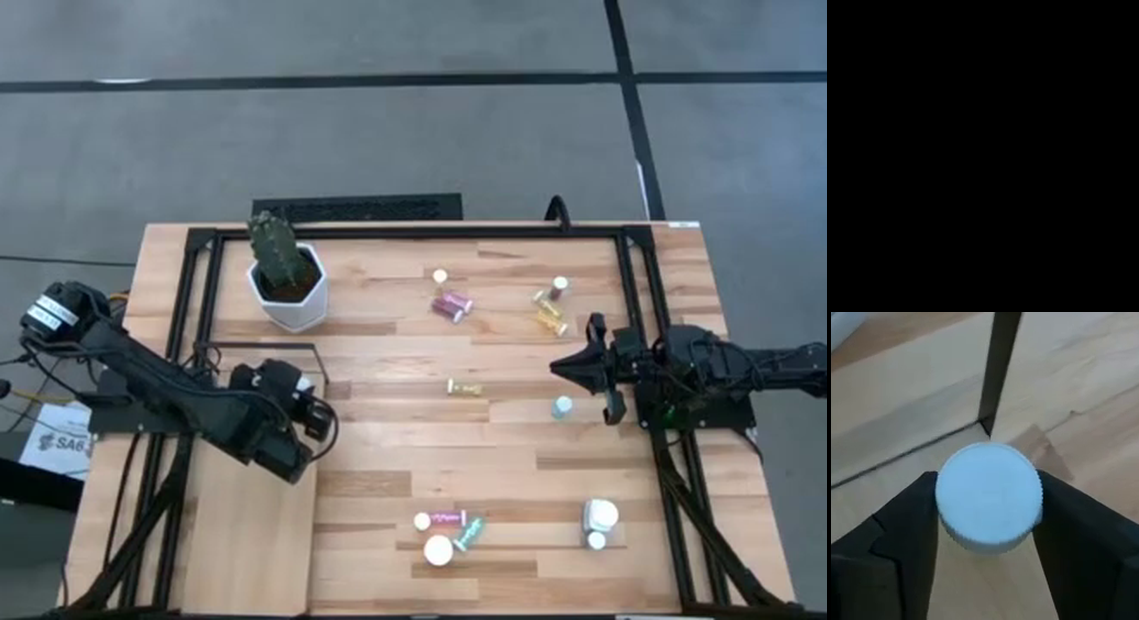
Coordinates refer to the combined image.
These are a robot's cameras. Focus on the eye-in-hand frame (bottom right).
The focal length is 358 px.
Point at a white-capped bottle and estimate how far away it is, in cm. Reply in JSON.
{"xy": [988, 497], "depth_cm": 8.8}
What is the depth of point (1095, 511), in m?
0.076
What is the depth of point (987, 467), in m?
0.092
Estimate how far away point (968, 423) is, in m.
0.218
